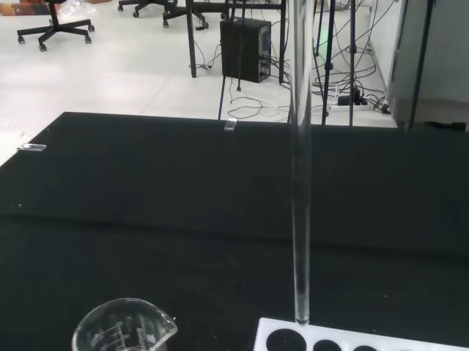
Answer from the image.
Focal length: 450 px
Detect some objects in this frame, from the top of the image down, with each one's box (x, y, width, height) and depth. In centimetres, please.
black office chair: [17, 0, 78, 52], 372.4 cm
black computer tower: [221, 18, 50, 65], 284.1 cm
glass beaker: [72, 298, 105, 53], 37.7 cm

